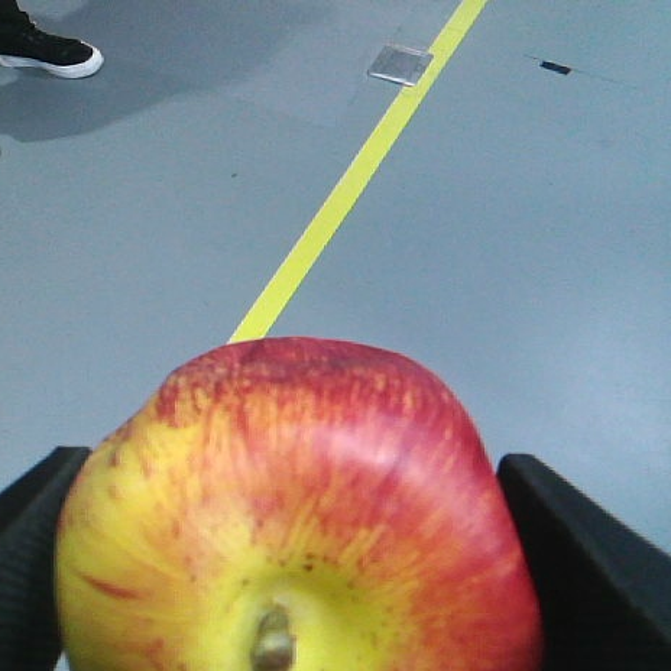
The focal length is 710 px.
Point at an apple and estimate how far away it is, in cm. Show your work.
Position in the image: (292, 528)
Endpoints: (61, 515), (509, 515)
Span in the image = 509 - 61 = 448 px
Actual span ≈ 6.3 cm
Distance from the camera = focal length × actual span / span in the image = 710 × 6.3 / 448 = 10.0 cm
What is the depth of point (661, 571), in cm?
8.6
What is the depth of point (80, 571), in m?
0.095
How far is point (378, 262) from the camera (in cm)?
139.4
